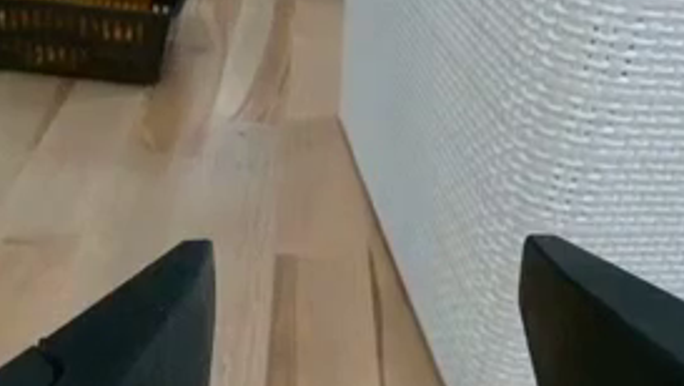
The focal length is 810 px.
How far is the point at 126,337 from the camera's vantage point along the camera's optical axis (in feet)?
0.248

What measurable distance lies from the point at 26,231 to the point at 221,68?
22.0 cm

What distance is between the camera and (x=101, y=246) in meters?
0.366

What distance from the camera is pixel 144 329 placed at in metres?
0.077

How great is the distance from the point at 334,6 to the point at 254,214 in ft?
1.100

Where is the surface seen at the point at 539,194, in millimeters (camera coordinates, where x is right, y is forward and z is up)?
(56, 236, 0)

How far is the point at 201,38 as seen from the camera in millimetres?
591

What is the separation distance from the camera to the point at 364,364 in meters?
0.331

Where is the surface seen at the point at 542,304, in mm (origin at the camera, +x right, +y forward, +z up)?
(24, 100, -13)

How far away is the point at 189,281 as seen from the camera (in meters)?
0.090

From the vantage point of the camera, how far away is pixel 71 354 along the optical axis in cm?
7.2

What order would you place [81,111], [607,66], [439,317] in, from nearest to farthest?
1. [607,66]
2. [439,317]
3. [81,111]

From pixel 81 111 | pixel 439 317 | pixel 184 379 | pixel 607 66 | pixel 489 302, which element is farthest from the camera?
pixel 81 111

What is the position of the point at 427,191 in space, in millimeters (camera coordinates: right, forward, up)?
(33, 321, 1)

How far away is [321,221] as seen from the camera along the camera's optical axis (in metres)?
0.410

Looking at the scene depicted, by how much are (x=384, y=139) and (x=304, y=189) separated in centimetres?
6.7

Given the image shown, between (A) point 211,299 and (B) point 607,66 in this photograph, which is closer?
(A) point 211,299

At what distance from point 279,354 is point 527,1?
17.5 cm

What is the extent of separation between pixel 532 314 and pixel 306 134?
386mm

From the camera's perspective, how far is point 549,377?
98 millimetres

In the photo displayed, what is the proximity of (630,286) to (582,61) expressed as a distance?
0.442ft

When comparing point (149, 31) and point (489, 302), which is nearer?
point (489, 302)

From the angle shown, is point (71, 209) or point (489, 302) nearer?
point (489, 302)
